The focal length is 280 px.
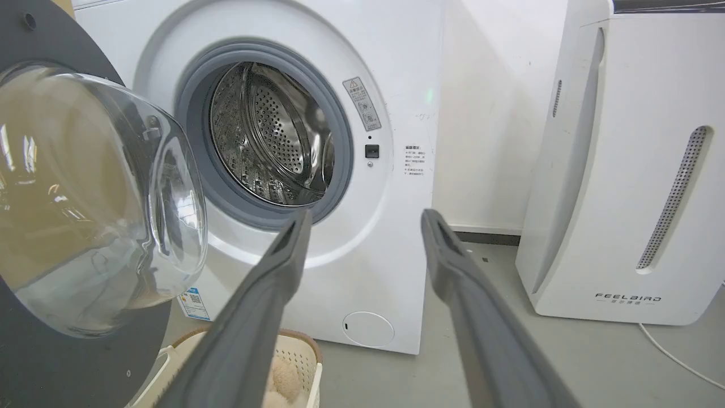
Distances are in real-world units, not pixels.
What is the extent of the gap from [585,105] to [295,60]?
52.6cm

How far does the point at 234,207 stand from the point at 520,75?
84.0 centimetres

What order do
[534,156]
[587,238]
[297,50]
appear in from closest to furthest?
[297,50], [587,238], [534,156]

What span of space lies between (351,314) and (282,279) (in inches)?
21.81

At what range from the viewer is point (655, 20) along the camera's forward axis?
15.85 inches

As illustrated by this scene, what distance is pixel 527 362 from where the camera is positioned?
0.186ft

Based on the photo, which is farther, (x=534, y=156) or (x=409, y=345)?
(x=534, y=156)

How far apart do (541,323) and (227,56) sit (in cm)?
90.2

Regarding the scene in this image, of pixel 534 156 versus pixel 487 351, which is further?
pixel 534 156

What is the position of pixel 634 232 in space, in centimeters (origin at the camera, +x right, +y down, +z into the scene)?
(55.7, 6.3, 54.4)

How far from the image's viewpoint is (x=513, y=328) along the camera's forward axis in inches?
2.51

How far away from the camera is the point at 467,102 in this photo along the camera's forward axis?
2.789 feet

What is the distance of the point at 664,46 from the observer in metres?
0.41

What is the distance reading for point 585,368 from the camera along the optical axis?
58.3 cm

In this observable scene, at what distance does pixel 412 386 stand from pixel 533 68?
881 mm

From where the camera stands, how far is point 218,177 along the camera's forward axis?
58.4cm

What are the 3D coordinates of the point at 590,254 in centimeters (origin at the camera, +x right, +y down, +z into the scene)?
(50.0, 11.6, 59.1)

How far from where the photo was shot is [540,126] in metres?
0.83

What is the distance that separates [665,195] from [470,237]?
1.851ft

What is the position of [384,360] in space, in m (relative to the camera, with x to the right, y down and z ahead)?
(0.054, 0.365, 0.633)

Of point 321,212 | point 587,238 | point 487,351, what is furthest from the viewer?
point 587,238

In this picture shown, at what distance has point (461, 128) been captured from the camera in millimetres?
883

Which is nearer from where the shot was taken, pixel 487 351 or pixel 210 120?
pixel 487 351
